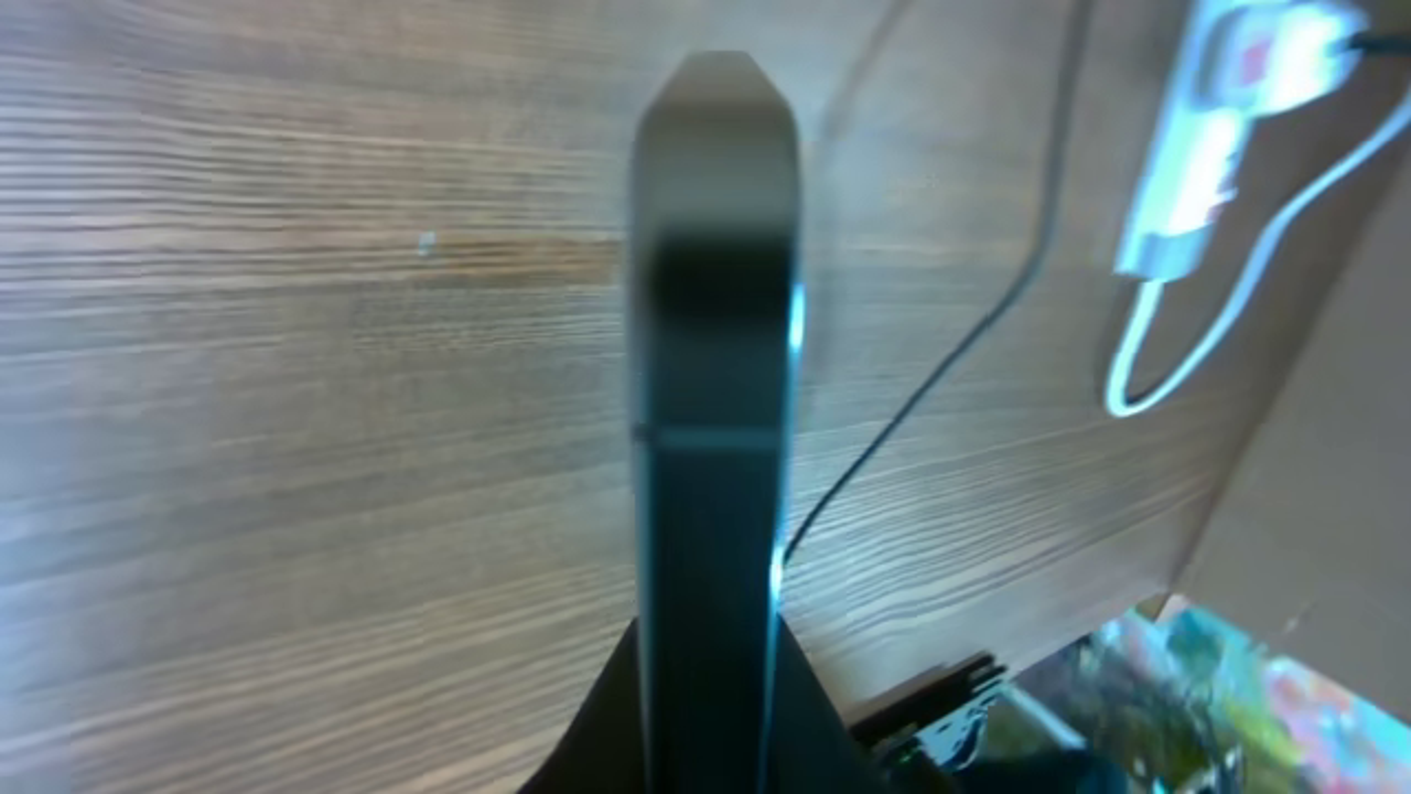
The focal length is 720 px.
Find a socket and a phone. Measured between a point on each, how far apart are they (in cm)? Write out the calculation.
Socket: at (1235, 80), depth: about 35.8 cm
Phone: at (717, 398), depth: about 5.3 cm
Offset in the image plane: about 31.2 cm
Depth offset = 35.8 - 5.3 = 30.5 cm
Total distance = sqrt(offset in the image plane^2 + depth offset^2) = sqrt(31.2^2 + 30.5^2) = 43.6 cm
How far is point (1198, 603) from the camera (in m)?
0.83
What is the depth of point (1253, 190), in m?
0.51
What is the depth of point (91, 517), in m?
0.20
